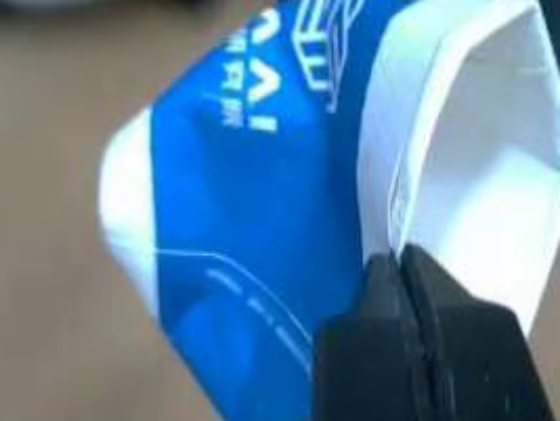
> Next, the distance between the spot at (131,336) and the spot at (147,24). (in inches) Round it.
12
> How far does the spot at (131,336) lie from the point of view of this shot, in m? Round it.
0.47
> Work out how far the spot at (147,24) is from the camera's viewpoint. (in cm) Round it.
69
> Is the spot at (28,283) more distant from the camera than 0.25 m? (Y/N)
Y
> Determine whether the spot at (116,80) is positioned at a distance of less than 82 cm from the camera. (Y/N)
Y
